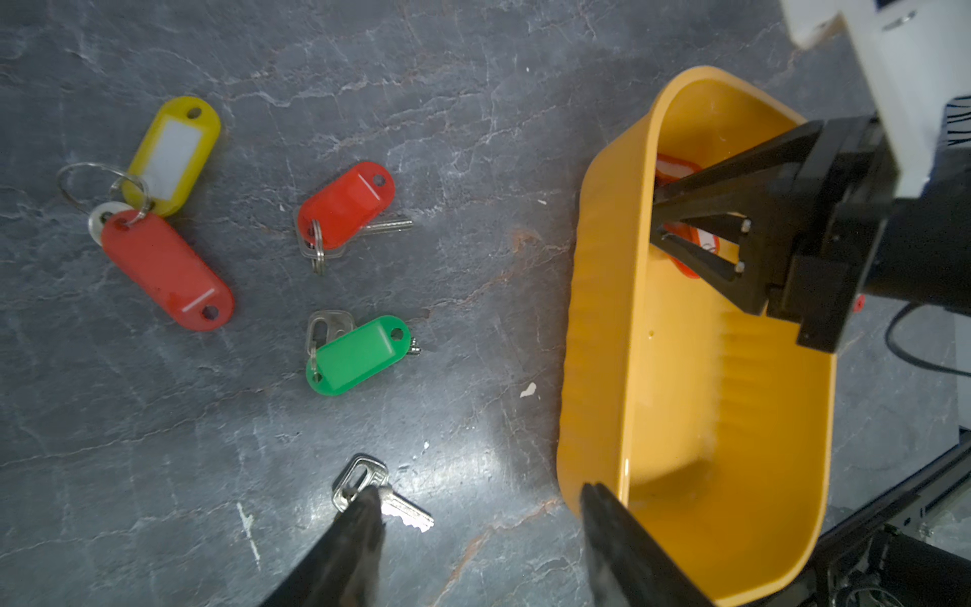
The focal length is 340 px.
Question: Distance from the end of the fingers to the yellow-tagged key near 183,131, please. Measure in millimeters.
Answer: 168 mm

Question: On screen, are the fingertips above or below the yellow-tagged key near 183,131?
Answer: below

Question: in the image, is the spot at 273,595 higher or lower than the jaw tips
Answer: lower

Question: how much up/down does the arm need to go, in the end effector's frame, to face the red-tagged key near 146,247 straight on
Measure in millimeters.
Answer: 49 mm up

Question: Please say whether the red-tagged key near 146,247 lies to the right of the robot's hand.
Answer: nope

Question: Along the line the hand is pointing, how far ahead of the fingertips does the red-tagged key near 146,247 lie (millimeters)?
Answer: 60 mm

